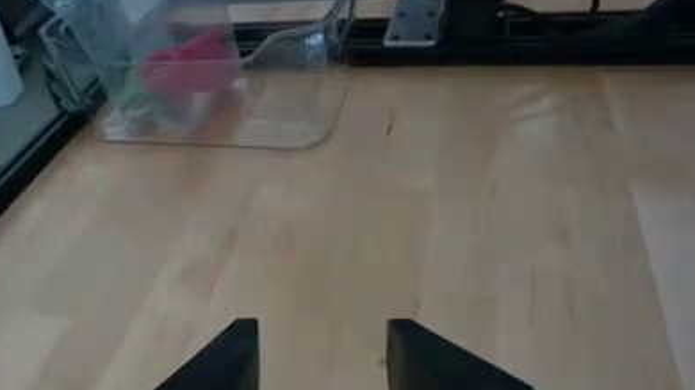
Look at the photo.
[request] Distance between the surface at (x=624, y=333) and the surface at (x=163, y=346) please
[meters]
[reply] 0.259 m
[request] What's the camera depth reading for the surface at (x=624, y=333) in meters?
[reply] 0.324 m
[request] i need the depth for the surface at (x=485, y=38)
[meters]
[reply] 0.573 m
